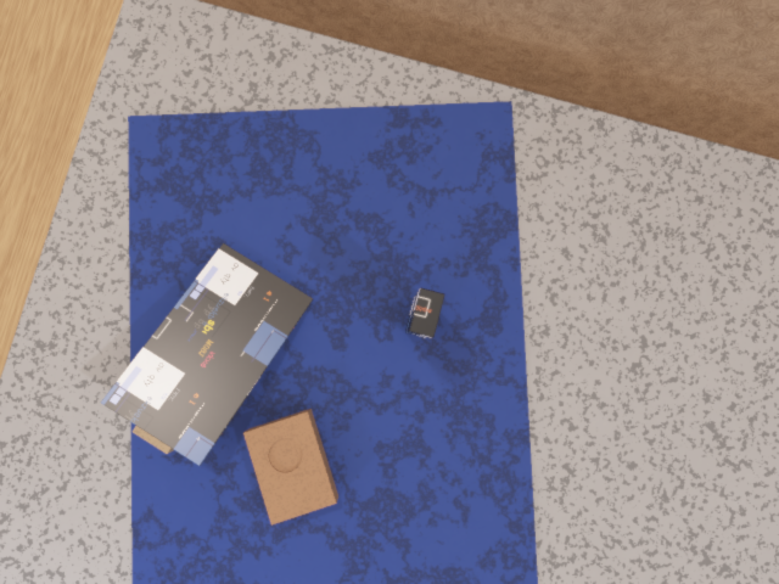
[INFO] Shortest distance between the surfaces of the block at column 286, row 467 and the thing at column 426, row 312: 13 centimetres
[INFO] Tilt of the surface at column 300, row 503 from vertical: 90°
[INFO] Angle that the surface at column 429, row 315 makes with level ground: 0°
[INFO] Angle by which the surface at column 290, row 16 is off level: 90°
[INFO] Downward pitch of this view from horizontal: 86°
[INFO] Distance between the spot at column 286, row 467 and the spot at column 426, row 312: 24 centimetres
